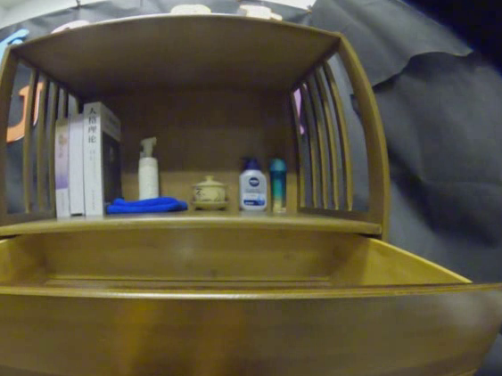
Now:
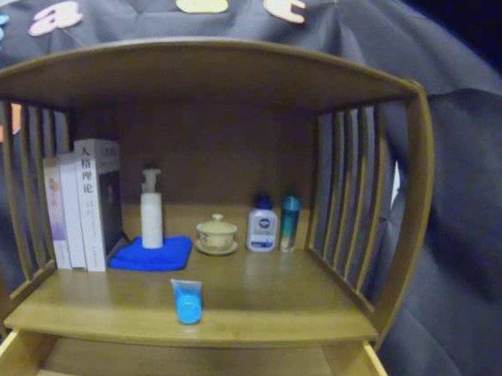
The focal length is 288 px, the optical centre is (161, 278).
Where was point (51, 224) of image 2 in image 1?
[56, 176]
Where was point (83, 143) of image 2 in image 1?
[91, 105]
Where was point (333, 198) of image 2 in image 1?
[311, 151]
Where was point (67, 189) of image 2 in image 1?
[73, 142]
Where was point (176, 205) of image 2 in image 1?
[171, 172]
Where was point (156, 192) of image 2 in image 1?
[153, 157]
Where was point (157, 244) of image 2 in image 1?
[153, 197]
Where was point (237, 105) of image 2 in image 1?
[221, 89]
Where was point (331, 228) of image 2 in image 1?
[315, 178]
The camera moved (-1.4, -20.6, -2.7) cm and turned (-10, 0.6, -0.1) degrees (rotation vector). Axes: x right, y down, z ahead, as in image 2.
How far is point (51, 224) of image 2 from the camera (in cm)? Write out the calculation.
In image 1: (56, 176)
Lens distortion: too large to triangulate
Depth ≈ 48.1 cm
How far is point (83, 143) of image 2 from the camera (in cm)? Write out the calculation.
In image 1: (91, 105)
Lens distortion: too large to triangulate
Depth ≈ 40.1 cm
